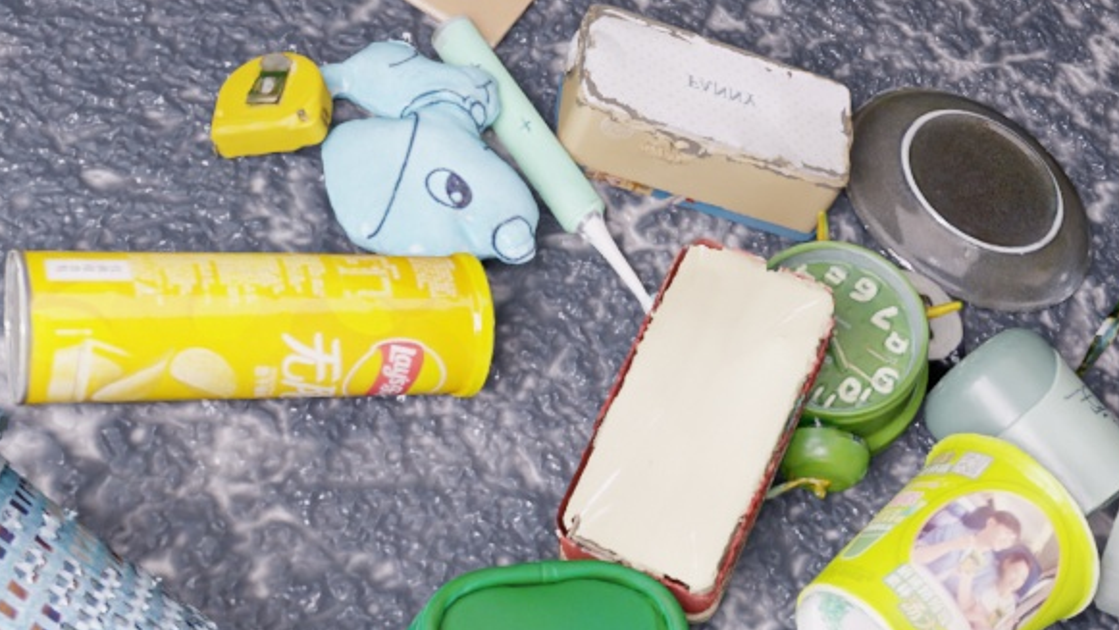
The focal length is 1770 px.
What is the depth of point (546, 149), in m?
0.958
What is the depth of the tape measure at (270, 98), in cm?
90.8
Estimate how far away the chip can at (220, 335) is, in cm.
81.9
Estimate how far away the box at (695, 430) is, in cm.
84.4
